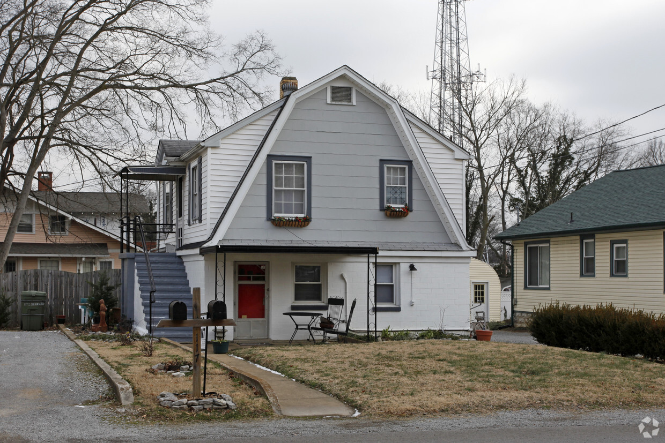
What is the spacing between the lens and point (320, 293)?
18719 millimetres

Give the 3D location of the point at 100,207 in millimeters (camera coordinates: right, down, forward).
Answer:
(-14191, -886, 42938)

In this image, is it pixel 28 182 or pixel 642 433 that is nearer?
pixel 642 433

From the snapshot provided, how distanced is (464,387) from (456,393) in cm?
55

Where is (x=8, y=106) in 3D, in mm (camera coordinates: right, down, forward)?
(-10979, -3887, 23766)

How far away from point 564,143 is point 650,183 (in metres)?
20.6

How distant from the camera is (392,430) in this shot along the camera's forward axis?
7887mm

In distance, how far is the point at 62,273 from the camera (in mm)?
23859

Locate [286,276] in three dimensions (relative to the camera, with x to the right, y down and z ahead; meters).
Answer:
(-1.20, 1.43, 18.34)

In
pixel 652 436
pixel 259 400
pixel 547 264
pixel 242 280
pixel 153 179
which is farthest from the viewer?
pixel 547 264

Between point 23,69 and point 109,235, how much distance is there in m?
13.8

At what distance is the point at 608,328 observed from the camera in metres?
15.4

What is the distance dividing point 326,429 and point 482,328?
1359 centimetres

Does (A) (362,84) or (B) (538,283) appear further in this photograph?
(B) (538,283)

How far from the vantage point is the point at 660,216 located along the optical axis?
20.7m

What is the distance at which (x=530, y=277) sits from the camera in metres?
27.2

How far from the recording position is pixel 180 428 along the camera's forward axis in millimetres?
7816

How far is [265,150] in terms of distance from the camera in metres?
17.8

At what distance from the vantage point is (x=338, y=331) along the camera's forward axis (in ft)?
56.8

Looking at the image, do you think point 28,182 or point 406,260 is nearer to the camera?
point 406,260

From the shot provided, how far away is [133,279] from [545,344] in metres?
11.4

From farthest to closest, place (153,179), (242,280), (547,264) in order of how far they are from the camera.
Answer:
1. (547,264)
2. (153,179)
3. (242,280)

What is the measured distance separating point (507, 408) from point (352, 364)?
3.79 m
